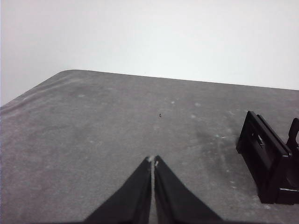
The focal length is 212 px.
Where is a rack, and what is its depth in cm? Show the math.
Position in the image: (266, 160)
Opposite edges: (267, 122), (267, 203)
Apparent span = 203 − 122 = 81 px
Real span ≈ 11.1 cm
Depth = focal length × real span / apparent span = 212 × 11.1 / 81 = 29.1 cm
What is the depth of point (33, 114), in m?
0.45
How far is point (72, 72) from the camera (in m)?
0.73
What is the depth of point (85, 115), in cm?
46.7
